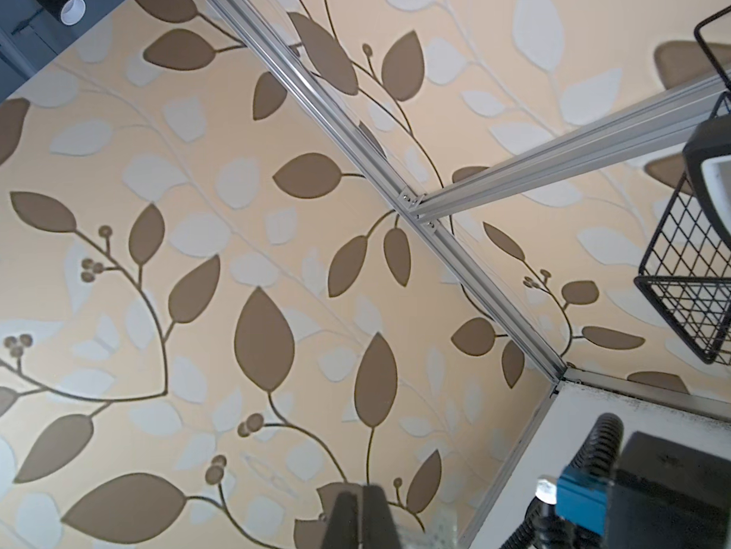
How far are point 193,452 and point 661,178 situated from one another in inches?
26.35

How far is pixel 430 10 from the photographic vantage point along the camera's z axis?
0.41 m

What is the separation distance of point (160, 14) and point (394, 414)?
71.0 cm

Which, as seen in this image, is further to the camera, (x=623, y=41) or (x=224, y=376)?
(x=224, y=376)

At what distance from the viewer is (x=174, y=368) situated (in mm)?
590

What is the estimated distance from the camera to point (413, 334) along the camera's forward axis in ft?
2.38

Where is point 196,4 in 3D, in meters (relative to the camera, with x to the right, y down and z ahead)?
(-0.263, -0.390, 0.619)

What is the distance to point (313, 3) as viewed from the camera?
1.709 ft

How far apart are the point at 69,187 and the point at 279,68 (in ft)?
1.16

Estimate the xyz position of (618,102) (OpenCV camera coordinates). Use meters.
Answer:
(0.217, -0.137, 0.356)

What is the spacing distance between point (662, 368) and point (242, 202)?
0.67 m

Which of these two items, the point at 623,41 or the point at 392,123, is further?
the point at 392,123

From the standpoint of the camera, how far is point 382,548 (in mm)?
72

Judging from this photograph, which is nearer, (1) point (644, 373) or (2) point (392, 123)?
(2) point (392, 123)

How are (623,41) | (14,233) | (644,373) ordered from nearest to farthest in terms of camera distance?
1. (623,41)
2. (14,233)
3. (644,373)

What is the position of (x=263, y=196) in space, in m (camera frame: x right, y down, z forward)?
(-0.164, -0.117, 0.641)

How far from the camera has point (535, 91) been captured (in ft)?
1.32

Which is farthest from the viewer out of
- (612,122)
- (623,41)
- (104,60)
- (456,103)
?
(104,60)

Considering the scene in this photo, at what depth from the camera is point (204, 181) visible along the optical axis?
61.3cm

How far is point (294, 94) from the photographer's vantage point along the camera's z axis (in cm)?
66.1

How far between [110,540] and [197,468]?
0.477ft

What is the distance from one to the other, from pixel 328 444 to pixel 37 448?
417 millimetres

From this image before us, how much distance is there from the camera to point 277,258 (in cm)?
64.5
